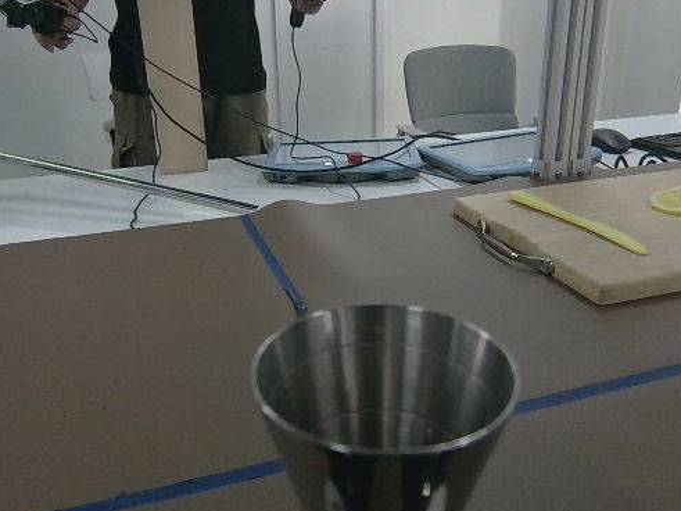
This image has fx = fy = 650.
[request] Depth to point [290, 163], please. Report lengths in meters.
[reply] Point [290, 163] sits about 1.174 meters away.
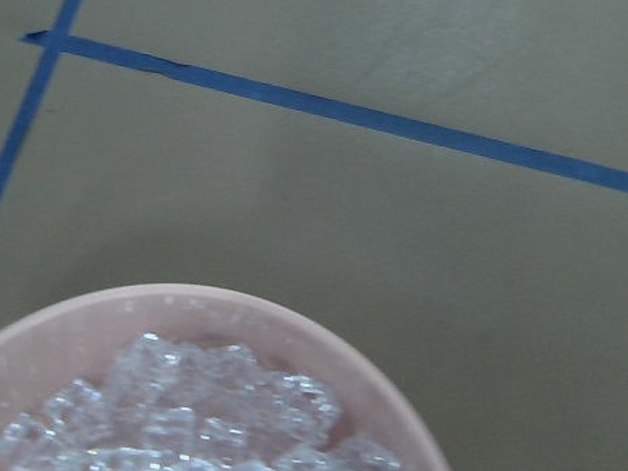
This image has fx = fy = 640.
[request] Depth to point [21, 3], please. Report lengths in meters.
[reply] Point [21, 3] sits about 0.338 meters away.
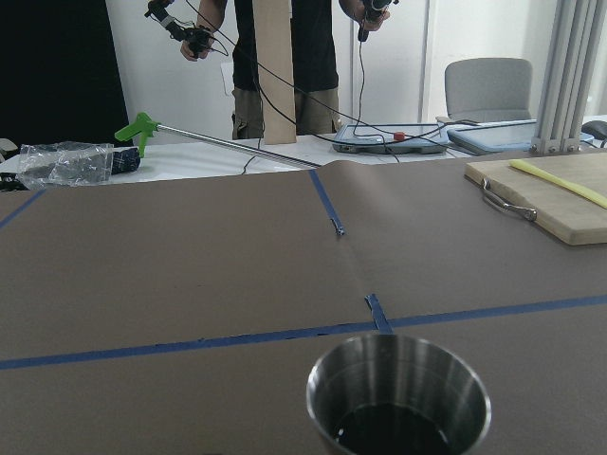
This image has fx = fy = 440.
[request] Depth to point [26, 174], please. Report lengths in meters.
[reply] Point [26, 174] sits about 0.862 meters away.
